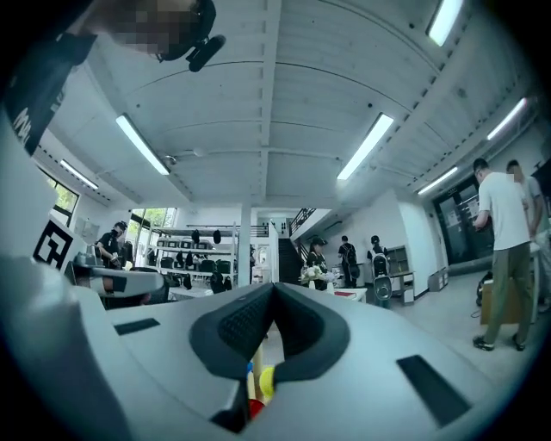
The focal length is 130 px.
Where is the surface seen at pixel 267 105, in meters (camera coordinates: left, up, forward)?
(0.076, 1.250, 1.173)

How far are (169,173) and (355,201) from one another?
4.581m

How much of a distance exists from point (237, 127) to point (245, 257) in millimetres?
2418

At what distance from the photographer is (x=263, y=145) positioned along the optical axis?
1674 mm

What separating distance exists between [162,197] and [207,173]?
79.58 inches

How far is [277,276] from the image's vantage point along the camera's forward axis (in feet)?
14.695

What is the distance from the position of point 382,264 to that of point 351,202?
208.6cm

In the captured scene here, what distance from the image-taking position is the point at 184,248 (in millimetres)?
2350

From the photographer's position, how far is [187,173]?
2359 mm

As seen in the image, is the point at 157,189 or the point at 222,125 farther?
the point at 157,189

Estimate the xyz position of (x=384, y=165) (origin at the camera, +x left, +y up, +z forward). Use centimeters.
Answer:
(-215.0, 103.4, 199.7)

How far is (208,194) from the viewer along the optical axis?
3178 mm

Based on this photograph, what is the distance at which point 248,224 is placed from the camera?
3052 mm

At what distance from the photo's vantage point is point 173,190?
286.2 cm

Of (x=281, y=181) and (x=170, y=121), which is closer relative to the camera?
(x=170, y=121)

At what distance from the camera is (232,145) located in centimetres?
184.4

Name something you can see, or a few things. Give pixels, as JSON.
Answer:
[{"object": "yellow cup", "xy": [267, 381]}, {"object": "red cup", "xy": [256, 408]}]
